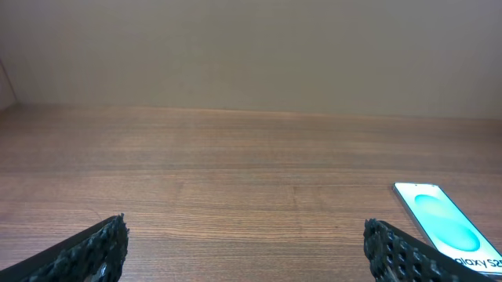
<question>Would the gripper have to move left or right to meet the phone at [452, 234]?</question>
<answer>right</answer>
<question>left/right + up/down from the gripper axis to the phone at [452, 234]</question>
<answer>right by 9.7 inches; down by 6.5 inches</answer>
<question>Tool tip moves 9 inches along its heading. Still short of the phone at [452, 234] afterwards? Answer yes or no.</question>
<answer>no</answer>
